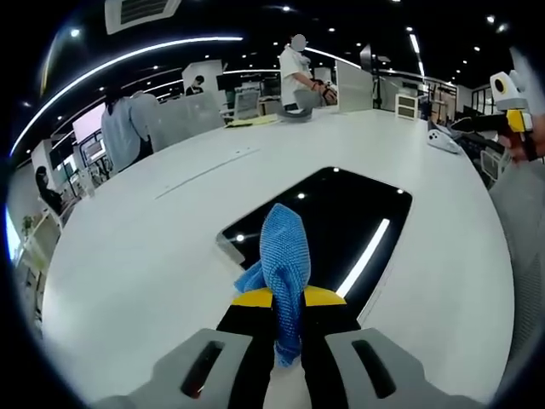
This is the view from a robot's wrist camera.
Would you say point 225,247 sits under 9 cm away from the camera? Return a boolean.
False
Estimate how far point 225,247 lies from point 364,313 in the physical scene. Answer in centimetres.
Approx. 14.3 cm
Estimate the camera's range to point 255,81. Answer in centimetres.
Approx. 514.4 cm
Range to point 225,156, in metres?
Approx. 0.434 m
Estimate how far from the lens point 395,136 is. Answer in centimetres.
Approx. 50.9 cm
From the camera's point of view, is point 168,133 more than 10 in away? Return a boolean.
True
